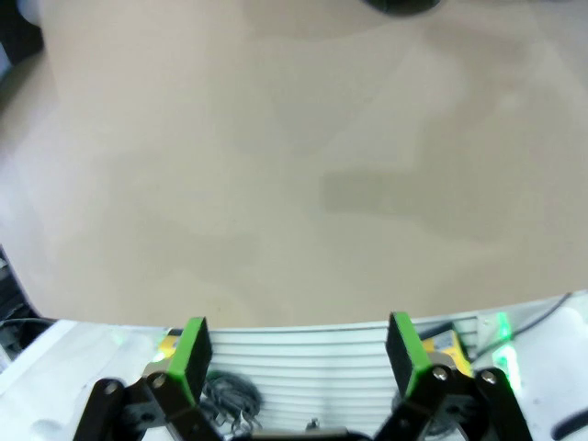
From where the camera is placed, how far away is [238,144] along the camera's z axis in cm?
28.0

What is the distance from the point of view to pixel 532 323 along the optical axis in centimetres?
37.4

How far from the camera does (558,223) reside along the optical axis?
0.718 feet

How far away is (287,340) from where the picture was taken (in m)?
0.57

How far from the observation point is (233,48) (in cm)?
24.3

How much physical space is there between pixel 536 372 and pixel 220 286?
419mm

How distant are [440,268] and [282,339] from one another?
1.211ft

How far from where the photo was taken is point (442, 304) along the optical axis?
0.29m

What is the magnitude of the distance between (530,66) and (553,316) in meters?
0.36

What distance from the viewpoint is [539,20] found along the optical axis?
16.0 centimetres

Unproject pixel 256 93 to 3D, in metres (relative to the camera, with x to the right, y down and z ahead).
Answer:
(-0.030, -0.109, 0.256)

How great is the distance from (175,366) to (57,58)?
0.41 m

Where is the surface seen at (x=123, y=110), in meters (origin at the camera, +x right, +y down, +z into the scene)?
(-0.177, -0.121, 0.301)

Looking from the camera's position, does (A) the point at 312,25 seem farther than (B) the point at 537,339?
No

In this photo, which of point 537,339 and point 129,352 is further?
point 129,352

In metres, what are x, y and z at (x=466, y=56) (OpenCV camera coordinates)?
(0.123, -0.122, 0.195)

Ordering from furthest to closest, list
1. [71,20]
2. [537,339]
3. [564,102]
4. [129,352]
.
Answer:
1. [129,352]
2. [537,339]
3. [71,20]
4. [564,102]

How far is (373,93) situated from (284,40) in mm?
80

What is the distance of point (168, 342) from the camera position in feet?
2.01

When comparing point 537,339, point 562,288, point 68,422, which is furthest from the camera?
point 68,422

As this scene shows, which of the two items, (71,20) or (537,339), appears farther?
(537,339)

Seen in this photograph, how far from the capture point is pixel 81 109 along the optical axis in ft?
1.04

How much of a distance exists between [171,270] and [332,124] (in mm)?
252
